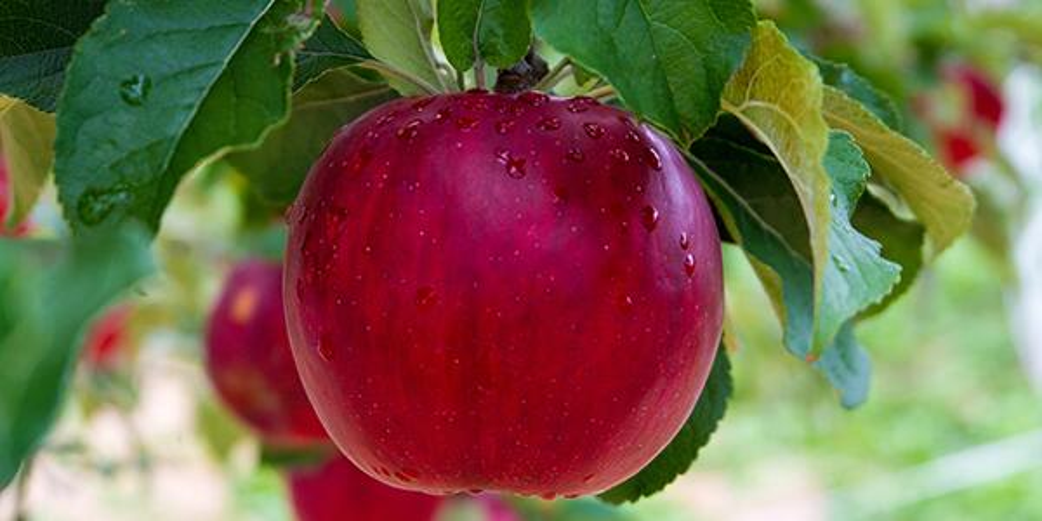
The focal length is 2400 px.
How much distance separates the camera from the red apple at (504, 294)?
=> 43.7 cm
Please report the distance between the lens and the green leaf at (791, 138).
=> 43.5 cm
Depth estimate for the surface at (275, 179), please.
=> 56.0 cm
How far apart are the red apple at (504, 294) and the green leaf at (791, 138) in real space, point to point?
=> 5.9 cm
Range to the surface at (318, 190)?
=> 45.6 cm
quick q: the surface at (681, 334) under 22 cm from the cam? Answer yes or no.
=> no
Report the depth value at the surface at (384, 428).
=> 44.8 cm
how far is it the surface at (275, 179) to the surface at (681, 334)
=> 14.4 cm
